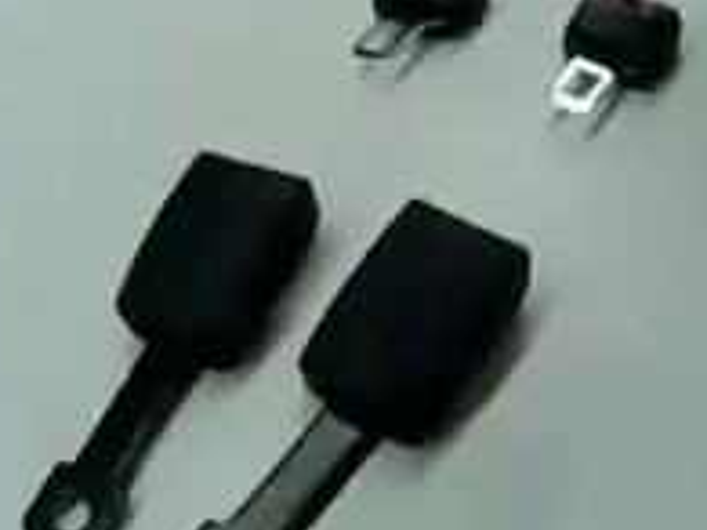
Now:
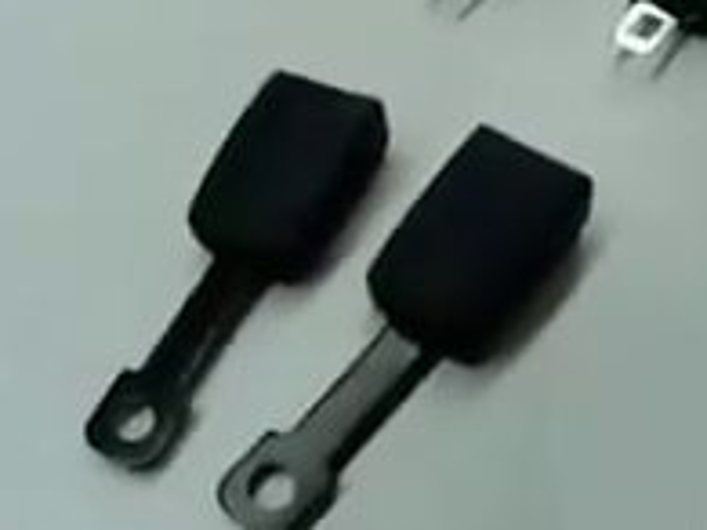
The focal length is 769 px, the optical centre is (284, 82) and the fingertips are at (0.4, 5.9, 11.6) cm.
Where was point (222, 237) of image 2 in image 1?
[152, 325]
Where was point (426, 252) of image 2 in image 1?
[360, 332]
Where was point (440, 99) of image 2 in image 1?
[372, 171]
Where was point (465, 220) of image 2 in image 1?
[399, 297]
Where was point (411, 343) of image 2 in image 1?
[349, 426]
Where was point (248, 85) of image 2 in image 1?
[176, 169]
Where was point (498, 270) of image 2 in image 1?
[436, 347]
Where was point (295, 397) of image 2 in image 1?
[233, 485]
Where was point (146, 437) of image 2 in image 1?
out of view
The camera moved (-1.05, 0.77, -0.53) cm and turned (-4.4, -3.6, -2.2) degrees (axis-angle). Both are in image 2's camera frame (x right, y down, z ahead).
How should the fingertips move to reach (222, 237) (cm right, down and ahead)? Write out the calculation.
In image 1: (152, 325)
Lens distortion: too large to triangulate
Depth ≈ 26.1 cm
Right of the camera = (x − centre x) × depth / focal length = (222 − 284) × 26.1 / 769 = -2.1 cm
Down from the camera = (y − centre y) × depth / focal length = (237 − 82) × 26.1 / 769 = 5.3 cm
From the fingertips = (right, down, depth) − fingertips = (-2.1, 5.3, 26.1) − (0.4, 5.9, 11.6) = (-2.5, -0.6, 14.5) cm
Between the fingers? no
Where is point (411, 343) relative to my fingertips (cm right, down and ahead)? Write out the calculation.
In image 1: (349, 426)
Lens distortion: too large to triangulate
Depth ≈ 23.4 cm
Right of the camera ≈ 4.1 cm
Down from the camera ≈ 8.3 cm
From the fingertips = (right, down, depth) − fingertips = (4.1, 8.3, 23.4) − (0.4, 5.9, 11.6) = (3.7, 2.4, 11.8) cm
Between the fingers? no
